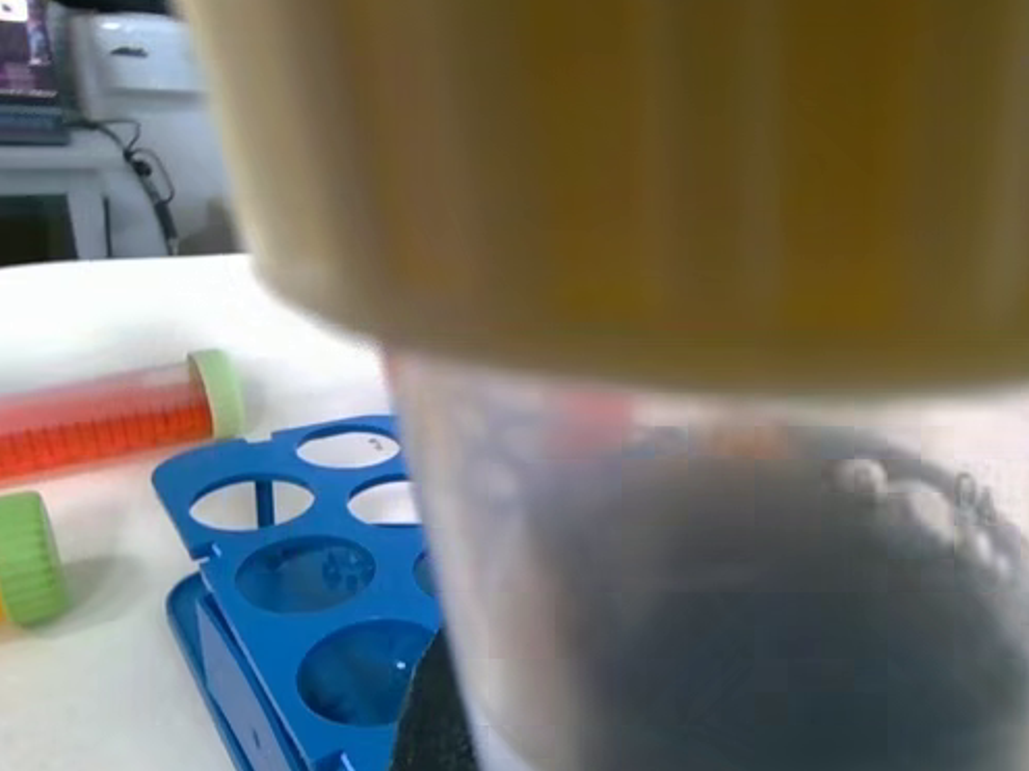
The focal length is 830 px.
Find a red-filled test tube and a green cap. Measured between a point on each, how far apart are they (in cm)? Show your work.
Red-filled test tube: pixel (111, 416), depth ~ 29.4 cm
Green cap: pixel (19, 530), depth ~ 21.4 cm
Offset across the image ~ 3.9 cm
Depth offset = 29.4 - 21.4 = 8.0 cm
Straight-line distance = sqrt(offset across the image**2 + depth offset**2) = sqrt(3.9**2 + 8.0**2) = 8.9 cm
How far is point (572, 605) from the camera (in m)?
0.061
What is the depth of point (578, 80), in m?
0.086
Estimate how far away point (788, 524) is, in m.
0.064
